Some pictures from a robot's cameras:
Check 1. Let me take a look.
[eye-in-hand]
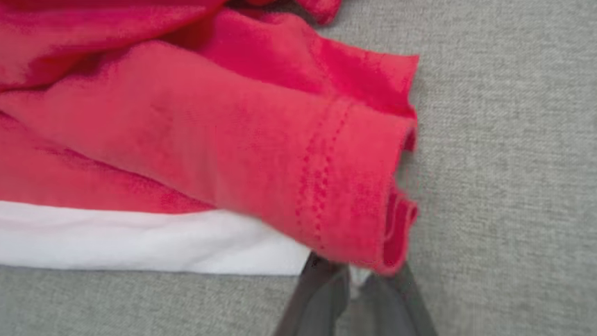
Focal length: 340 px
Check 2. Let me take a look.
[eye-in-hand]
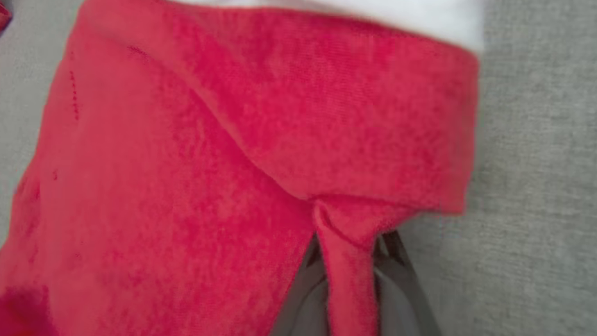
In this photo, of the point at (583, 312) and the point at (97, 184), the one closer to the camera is the point at (583, 312).
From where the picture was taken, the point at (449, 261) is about 9.3 centimetres away.
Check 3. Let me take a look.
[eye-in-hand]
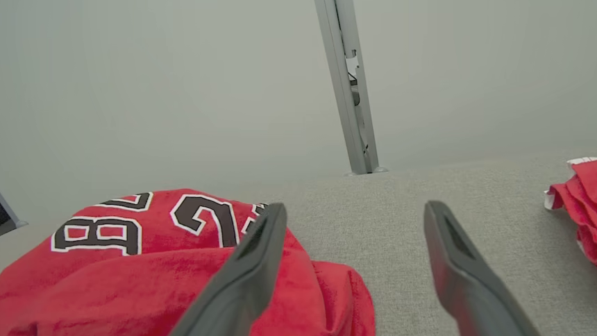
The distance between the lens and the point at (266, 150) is 80.4 centimetres.
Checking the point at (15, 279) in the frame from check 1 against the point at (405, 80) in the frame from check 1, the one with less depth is the point at (405, 80) in the frame from check 1.
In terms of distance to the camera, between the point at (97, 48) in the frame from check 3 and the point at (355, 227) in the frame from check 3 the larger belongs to the point at (97, 48) in the frame from check 3.
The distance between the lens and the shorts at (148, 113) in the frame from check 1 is 11.3 centimetres.
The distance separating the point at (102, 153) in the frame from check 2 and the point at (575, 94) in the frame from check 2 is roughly 14.1 centimetres.
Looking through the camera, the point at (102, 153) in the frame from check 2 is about 11.4 centimetres away.
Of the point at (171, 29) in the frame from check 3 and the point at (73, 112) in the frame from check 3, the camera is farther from the point at (73, 112) in the frame from check 3.
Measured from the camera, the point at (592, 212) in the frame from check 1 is 7.6 centimetres away.
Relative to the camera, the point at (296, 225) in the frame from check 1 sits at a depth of 7.5 centimetres.
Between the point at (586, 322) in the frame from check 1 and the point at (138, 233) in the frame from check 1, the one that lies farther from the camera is the point at (138, 233) in the frame from check 1.
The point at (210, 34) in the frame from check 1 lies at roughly 13.2 centimetres from the camera.
